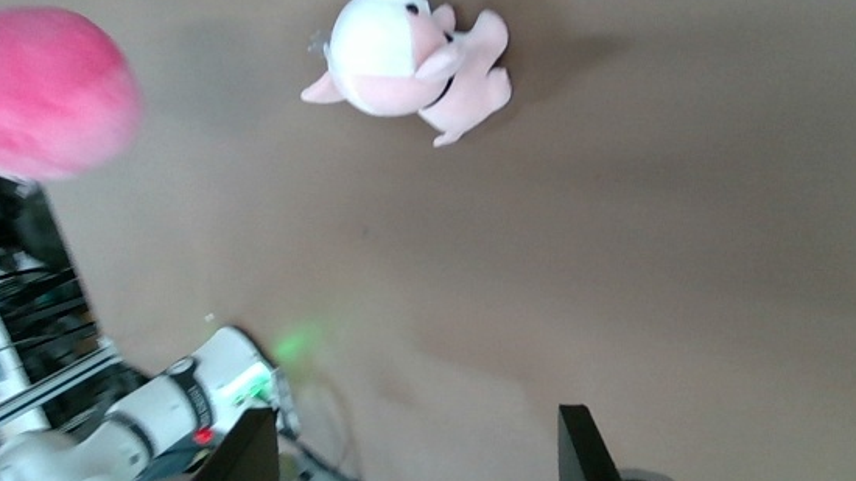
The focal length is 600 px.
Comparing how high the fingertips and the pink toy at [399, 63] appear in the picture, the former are lower.
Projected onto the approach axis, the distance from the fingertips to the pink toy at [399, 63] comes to 13.3in.
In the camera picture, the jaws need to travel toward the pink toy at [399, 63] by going up.
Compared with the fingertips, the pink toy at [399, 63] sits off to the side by 1.3in to the left.
